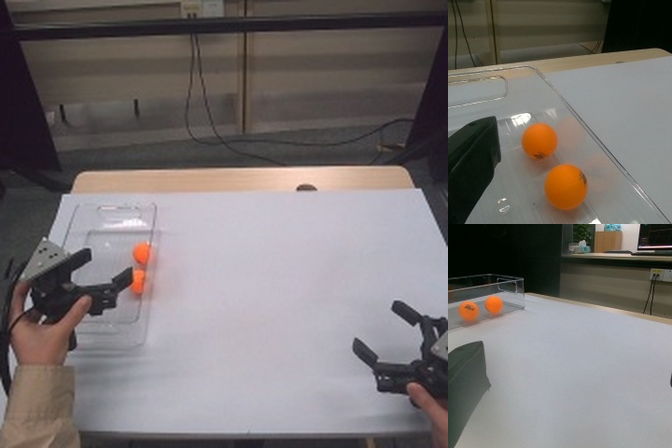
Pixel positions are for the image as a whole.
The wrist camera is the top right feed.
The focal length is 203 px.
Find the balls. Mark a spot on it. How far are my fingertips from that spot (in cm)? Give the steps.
Where the fingertips would meet: pixel (589, 125), depth ≈ 11.4 cm
Balls: pixel (539, 141), depth ≈ 21.5 cm
Ahead = object depth − fingertip depth = 21.5 − 11.4 = 10.1 cm
Right of the fingertips ≈ -4.4 cm
Down from the fingertips ≈ 2.4 cm
Distance = √(ahead² + right² + down²) = √(10.1² + (-4.4)² + 2.4²) = 11.3 cm
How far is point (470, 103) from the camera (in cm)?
30.4
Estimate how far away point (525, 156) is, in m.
0.24
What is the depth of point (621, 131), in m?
0.30
